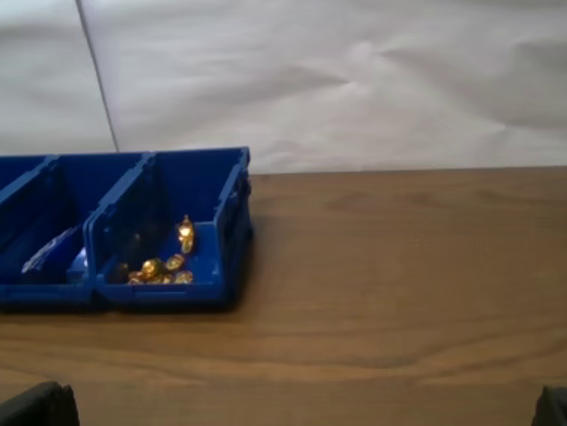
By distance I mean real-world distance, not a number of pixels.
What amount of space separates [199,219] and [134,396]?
0.210m

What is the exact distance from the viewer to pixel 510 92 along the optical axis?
1.766ft

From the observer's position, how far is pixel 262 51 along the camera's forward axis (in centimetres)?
52.6

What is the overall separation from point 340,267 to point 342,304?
5.3cm

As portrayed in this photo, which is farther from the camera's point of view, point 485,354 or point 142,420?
point 485,354

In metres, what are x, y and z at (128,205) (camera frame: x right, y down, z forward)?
(-0.124, -0.006, 0.403)

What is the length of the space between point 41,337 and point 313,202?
29.4 cm

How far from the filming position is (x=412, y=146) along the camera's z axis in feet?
1.885

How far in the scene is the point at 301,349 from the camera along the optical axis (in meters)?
0.345

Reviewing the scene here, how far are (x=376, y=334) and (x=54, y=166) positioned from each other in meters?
0.329

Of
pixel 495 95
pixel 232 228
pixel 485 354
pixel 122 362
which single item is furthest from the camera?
pixel 495 95

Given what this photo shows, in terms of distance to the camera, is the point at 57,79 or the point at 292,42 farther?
the point at 57,79

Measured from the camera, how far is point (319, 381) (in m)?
0.317

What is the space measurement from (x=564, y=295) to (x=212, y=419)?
11.07 inches

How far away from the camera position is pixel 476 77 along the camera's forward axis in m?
0.533

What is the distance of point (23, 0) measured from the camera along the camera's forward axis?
53.2 centimetres

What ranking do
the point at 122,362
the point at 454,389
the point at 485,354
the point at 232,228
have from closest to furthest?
1. the point at 454,389
2. the point at 485,354
3. the point at 122,362
4. the point at 232,228

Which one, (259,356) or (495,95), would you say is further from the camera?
(495,95)

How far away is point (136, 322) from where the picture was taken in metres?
0.387

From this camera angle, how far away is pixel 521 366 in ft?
1.024

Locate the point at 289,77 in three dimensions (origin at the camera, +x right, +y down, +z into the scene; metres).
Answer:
(0.007, -0.145, 0.537)

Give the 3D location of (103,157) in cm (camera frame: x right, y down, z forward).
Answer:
(-16.8, -5.2, 47.5)

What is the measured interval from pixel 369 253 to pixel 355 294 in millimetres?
63
